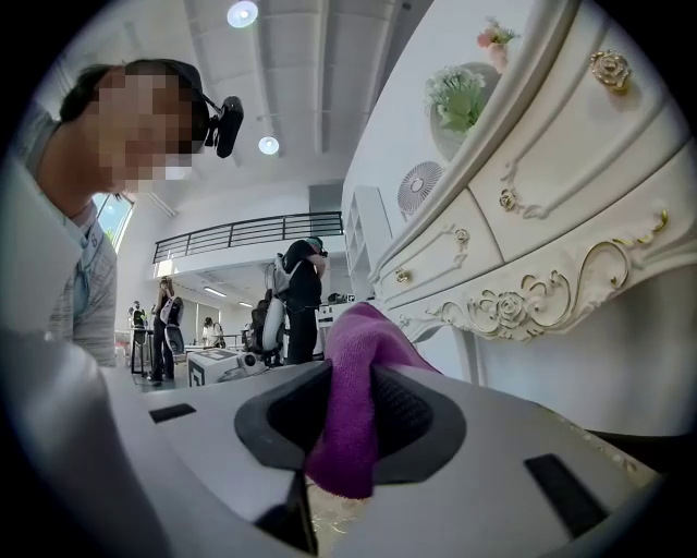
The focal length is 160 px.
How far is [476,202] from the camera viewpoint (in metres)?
0.174

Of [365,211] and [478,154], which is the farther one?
[365,211]

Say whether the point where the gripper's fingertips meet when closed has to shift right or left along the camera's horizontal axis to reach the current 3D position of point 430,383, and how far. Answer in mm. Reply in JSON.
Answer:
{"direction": "right", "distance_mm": 46}

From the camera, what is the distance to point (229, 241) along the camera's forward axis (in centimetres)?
372.7

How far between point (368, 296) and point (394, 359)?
1.762 meters

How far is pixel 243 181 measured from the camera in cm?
390.1

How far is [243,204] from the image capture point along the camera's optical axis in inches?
164.77

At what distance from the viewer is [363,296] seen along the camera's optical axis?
6.259 feet

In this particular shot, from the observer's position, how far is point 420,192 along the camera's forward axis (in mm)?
348

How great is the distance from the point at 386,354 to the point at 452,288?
0.196 meters

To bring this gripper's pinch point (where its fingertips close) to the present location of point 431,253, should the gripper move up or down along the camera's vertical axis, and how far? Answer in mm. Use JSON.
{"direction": "up", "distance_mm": 101}

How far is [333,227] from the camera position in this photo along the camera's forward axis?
430.8cm

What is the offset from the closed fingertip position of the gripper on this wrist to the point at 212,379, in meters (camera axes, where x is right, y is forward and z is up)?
(-0.170, 0.046, -0.074)

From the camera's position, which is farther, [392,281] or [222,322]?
[222,322]

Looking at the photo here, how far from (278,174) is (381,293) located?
17.536 ft

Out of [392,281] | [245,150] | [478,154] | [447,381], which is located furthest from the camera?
[245,150]

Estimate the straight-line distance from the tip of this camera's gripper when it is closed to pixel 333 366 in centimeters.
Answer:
1.2

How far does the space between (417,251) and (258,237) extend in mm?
4559

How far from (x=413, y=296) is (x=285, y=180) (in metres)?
5.563

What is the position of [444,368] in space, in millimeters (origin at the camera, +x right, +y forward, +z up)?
(550, 824, -524)

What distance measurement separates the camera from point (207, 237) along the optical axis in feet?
12.194

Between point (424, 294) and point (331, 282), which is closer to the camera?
point (424, 294)

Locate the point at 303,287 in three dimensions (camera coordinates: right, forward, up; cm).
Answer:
(-40.0, 133.2, -5.9)

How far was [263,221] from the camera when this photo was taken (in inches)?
161.49

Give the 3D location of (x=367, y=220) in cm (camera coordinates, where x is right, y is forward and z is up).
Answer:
(14.4, 142.4, 53.4)

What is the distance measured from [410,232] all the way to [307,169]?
5268mm

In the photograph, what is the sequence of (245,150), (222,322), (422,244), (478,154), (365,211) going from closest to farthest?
(478,154), (422,244), (365,211), (245,150), (222,322)
